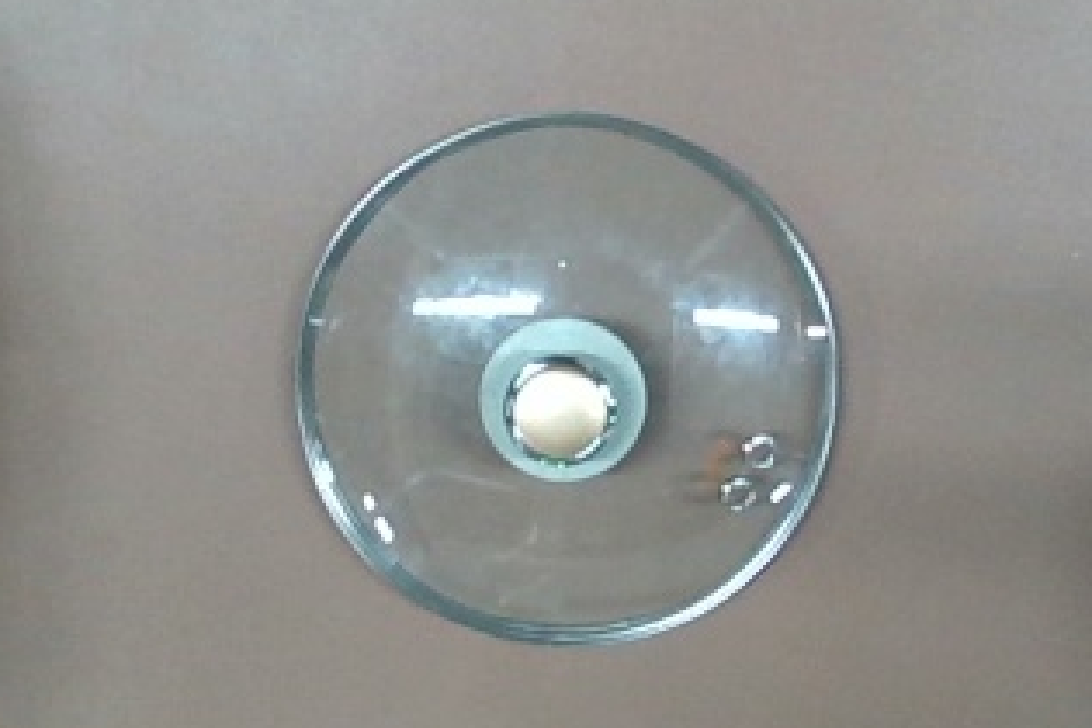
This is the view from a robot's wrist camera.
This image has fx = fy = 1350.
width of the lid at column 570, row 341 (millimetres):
238
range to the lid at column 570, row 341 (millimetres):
562
